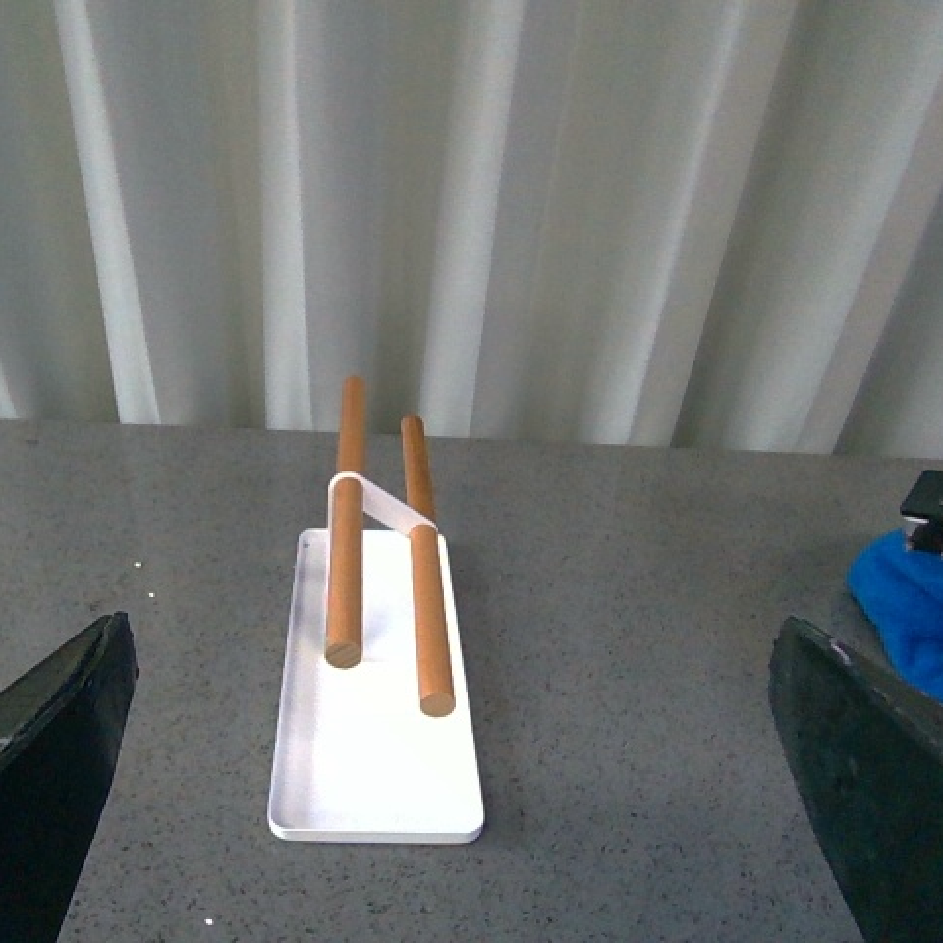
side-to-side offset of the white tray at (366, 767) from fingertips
Close to 12 millimetres left.
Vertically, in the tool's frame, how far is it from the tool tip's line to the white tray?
Looks like 262 millimetres down.
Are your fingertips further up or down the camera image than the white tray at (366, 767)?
The fingertips are further up in the camera image.
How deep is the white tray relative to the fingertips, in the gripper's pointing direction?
201 millimetres.
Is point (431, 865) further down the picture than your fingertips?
Yes.
